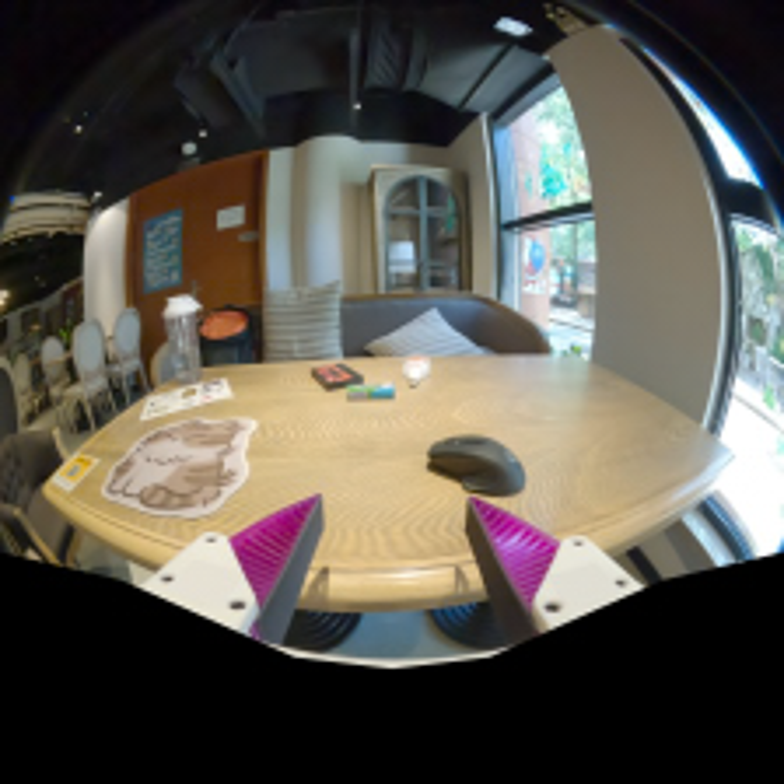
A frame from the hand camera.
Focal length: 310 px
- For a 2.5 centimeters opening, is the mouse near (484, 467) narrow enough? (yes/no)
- No.
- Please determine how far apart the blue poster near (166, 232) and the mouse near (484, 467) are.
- Approximately 367.0 centimeters.
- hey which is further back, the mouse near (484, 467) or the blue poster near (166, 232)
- The blue poster.
